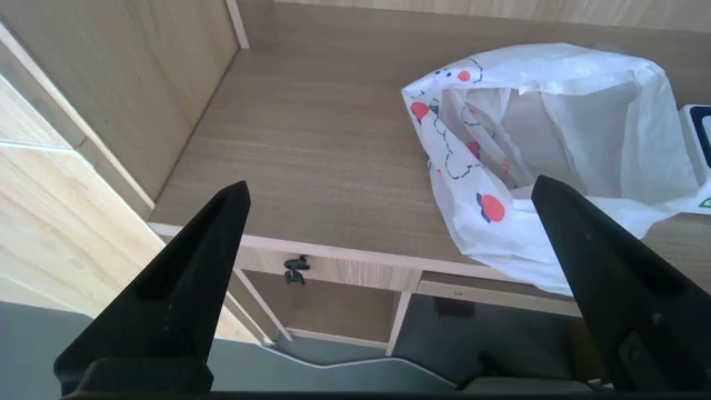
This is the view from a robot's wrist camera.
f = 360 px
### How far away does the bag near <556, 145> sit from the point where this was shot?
It's 466 millimetres away.

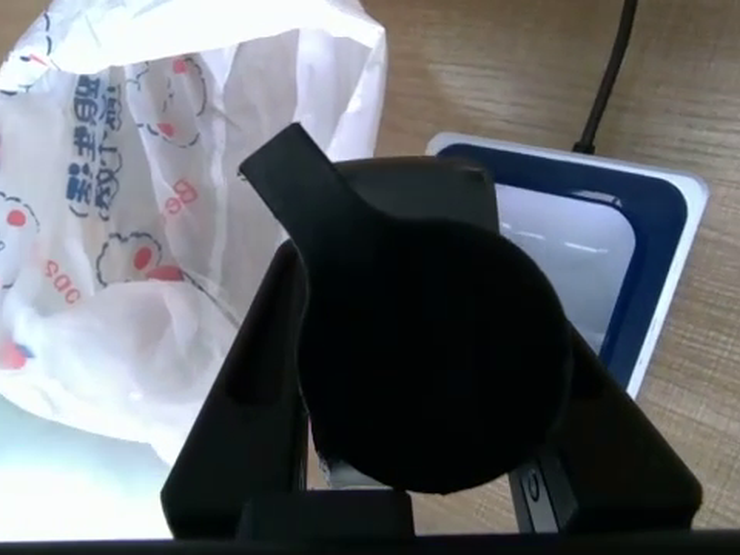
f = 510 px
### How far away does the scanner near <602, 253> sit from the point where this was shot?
It's 168 millimetres away.

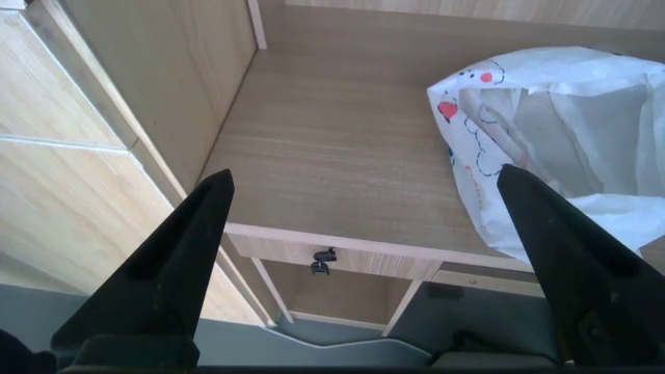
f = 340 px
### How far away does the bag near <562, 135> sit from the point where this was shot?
It's 467 millimetres away.

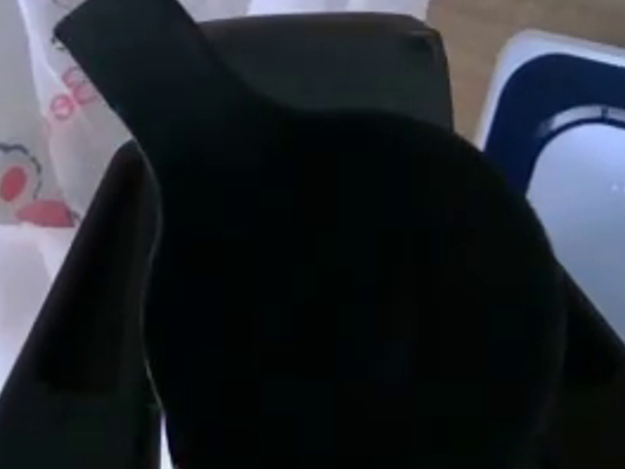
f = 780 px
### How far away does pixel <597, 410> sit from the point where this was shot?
It's 85 millimetres away.

